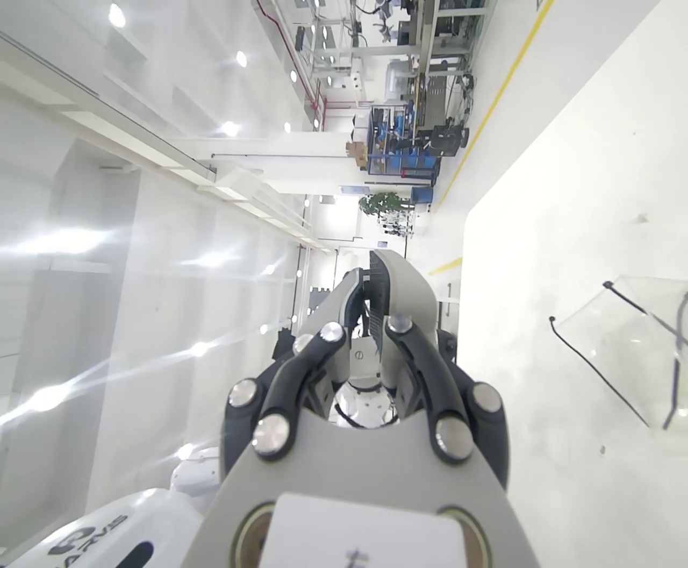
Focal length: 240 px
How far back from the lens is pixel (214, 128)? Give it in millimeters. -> About 4656mm
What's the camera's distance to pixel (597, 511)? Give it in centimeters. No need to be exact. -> About 21cm
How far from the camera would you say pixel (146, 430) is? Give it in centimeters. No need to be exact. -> About 378cm
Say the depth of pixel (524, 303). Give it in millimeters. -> About 355mm
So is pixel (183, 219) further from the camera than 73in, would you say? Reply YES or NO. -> YES
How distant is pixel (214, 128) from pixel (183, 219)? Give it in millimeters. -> About 1906mm
